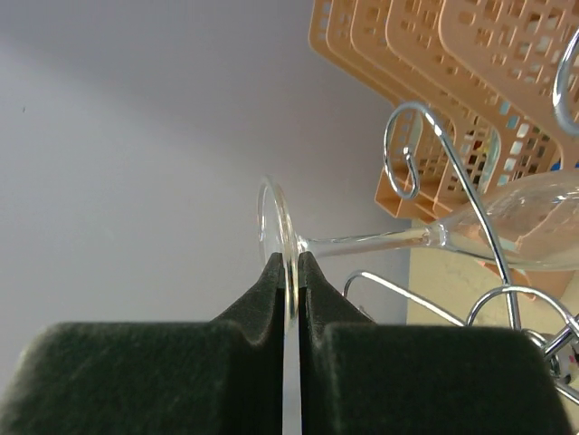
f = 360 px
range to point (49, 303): 0.591 m
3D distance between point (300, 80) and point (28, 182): 0.503 m
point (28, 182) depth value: 0.566 m
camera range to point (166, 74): 0.614 m
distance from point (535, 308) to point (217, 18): 0.680 m
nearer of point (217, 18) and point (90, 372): point (90, 372)
